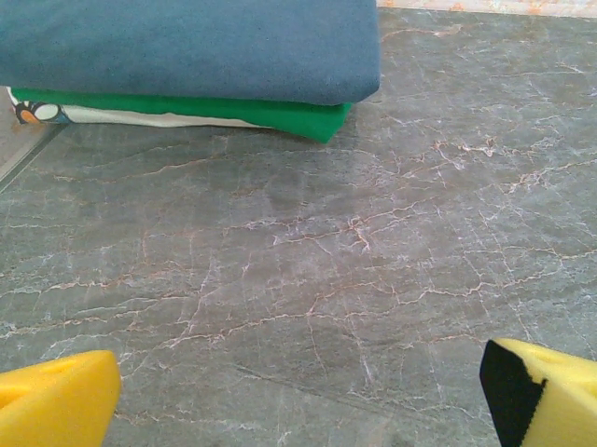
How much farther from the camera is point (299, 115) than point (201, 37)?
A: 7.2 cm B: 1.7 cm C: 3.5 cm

C

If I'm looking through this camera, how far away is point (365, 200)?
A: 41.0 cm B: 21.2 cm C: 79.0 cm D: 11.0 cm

B

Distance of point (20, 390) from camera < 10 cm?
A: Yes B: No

A

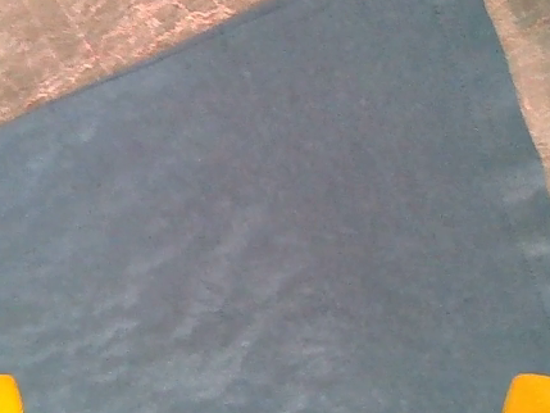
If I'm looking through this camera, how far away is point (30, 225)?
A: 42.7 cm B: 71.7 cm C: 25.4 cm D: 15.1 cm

C

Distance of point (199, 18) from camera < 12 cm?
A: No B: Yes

A

